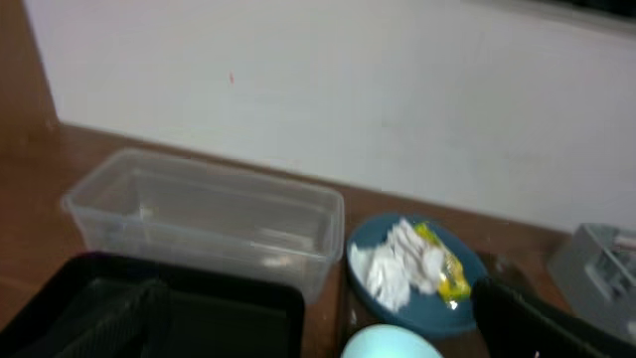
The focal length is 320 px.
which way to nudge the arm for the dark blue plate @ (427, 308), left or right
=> right
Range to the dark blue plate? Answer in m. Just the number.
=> 0.437
